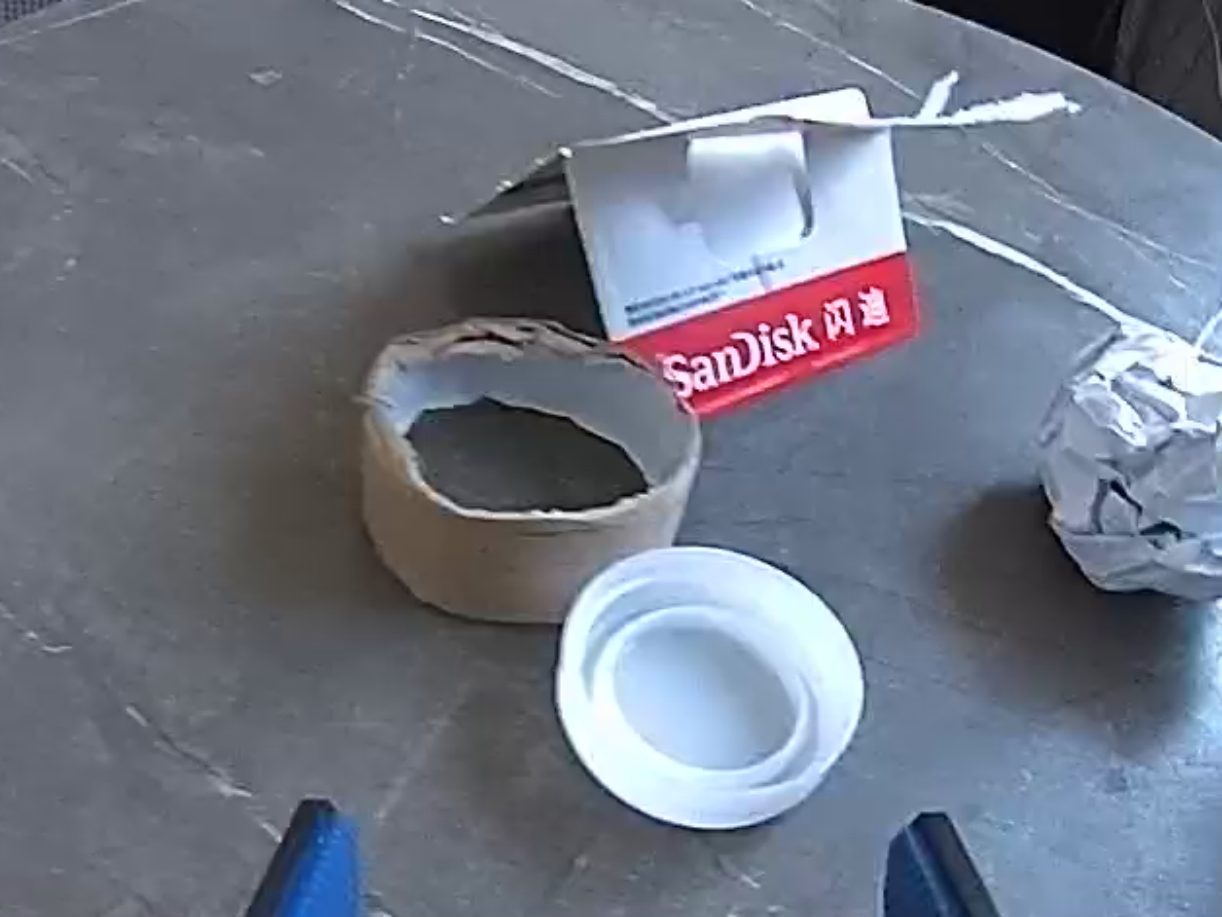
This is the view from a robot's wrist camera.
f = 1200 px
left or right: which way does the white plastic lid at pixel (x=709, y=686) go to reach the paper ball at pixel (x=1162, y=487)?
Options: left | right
right
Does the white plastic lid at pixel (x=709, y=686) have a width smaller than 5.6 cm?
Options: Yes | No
Yes
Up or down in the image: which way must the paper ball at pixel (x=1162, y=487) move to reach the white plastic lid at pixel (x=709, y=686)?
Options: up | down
down
